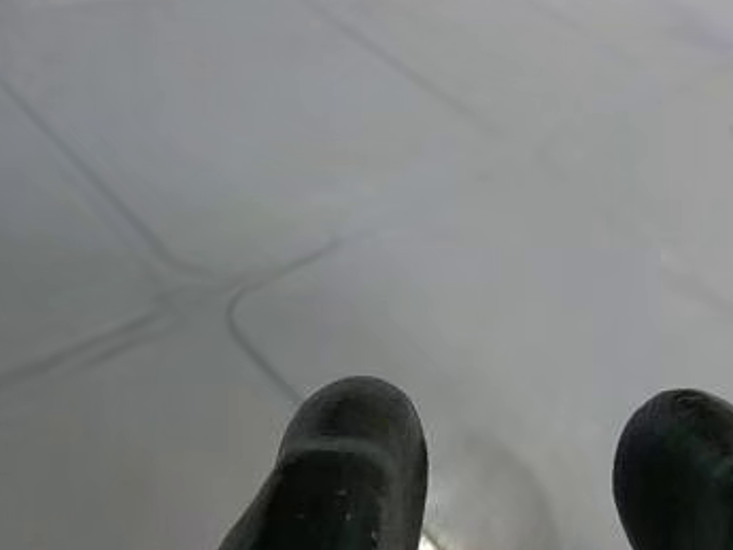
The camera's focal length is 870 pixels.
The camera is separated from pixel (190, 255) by 164 millimetres.
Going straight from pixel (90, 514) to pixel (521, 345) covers 85 millimetres.
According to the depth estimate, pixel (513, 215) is 205 millimetres from the camera.
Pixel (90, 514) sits 114 millimetres from the camera.
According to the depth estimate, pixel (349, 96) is 236 millimetres from the camera.
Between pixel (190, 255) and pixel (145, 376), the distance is 33 millimetres.
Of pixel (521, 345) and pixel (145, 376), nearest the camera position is pixel (145, 376).
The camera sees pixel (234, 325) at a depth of 151 millimetres.
